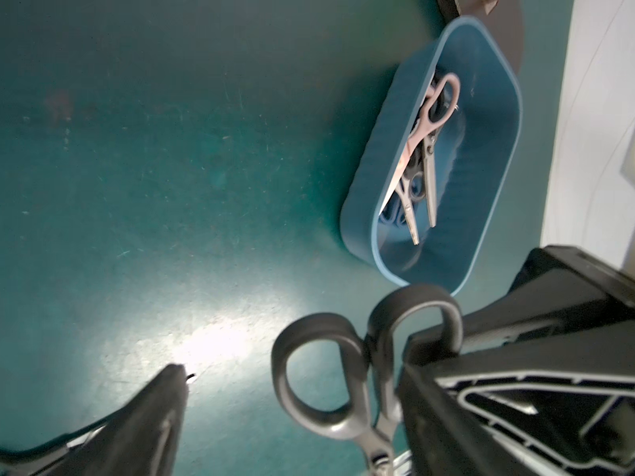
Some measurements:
Give the depth of the surface at column 563, row 43 relative to the camera. -> In this image, the depth of the surface at column 563, row 43 is roughly 0.484 metres.
Depth-wise, the surface at column 503, row 237 or the surface at column 314, row 368: which comes first? -> The nearer to the camera, of the surface at column 503, row 237 and the surface at column 314, row 368, is the surface at column 314, row 368.
i need the depth for the surface at column 84, row 447 -> The camera is separated from the surface at column 84, row 447 by 0.060 metres.
Camera-wise, the surface at column 38, row 304 or the surface at column 333, row 428, which is closer? -> Looking at the surface at column 38, row 304 and the surface at column 333, row 428, what sits nearer the lens is the surface at column 333, row 428.
From the camera's point of view, is the surface at column 252, row 328 more than 0.36 metres away? True or false? -> false
I need the actual distance from the surface at column 333, row 428 to the surface at column 563, row 43, not the on-screen one. -> The segment joining the surface at column 333, row 428 and the surface at column 563, row 43 has a length of 0.671 metres.
Using depth, how far is the surface at column 252, row 328 from the surface at column 84, row 447? -> The distance separating the surface at column 252, row 328 and the surface at column 84, row 447 is roughly 0.196 metres.
distance the surface at column 314, row 368 and the surface at column 503, row 237 -> The surface at column 314, row 368 and the surface at column 503, row 237 sit about 0.386 metres from each other.
